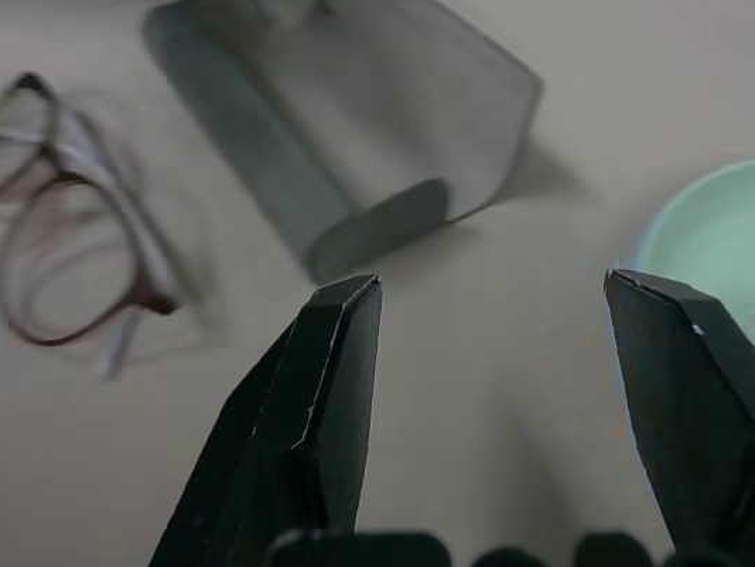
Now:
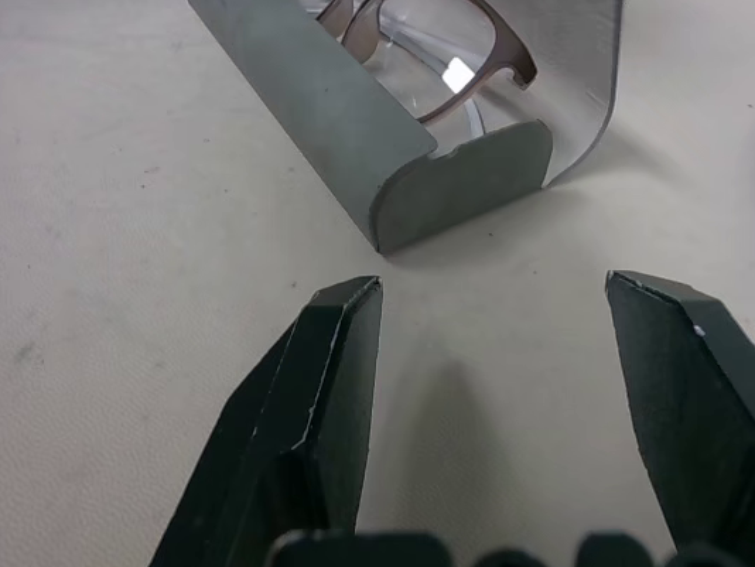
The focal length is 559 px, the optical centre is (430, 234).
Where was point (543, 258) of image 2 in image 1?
[395, 308]
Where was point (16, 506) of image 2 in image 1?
out of view
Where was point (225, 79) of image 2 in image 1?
[168, 131]
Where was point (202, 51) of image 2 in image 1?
[153, 103]
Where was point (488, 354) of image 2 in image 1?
hidden
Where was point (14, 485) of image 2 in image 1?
out of view
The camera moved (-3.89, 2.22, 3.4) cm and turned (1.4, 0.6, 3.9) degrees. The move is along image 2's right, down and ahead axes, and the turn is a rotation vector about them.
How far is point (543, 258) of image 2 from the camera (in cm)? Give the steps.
In image 1: (395, 308)
Lens distortion: small
Without the rotation = (395, 308) rotated by (-1.4, -0.6, -3.9) degrees = (395, 324)
Shift in x = 395 - 543 = -148 px
Pixels from centre = 395 - 430 = -35 px
Depth = (focal length * move right - pixels from centre * move ahead) / shift = (559 * (-3.89) - (-35) * 3.4) / (-148) = (-2174.51 - (-119)) / (-148) = -2055.51 / (-148) = 13.9 cm
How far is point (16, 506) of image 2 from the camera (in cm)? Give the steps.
In image 1: out of view, so can't triangulate
Estimated depth ≈ 9.1 cm
